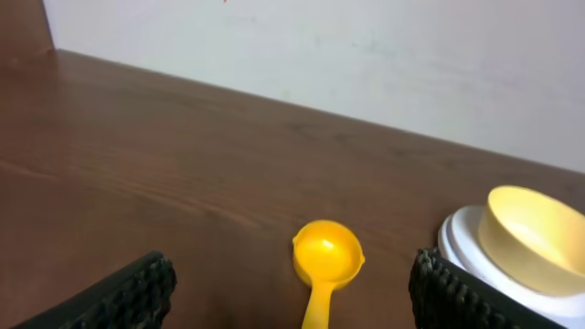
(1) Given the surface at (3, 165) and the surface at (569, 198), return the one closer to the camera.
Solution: It looks like the surface at (3, 165) is nearer.
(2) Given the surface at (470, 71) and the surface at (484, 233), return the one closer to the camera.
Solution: It looks like the surface at (484, 233) is nearer.
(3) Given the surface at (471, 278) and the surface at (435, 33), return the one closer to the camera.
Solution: It looks like the surface at (471, 278) is nearer.
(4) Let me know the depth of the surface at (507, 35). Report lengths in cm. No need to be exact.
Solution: Roughly 51 cm.
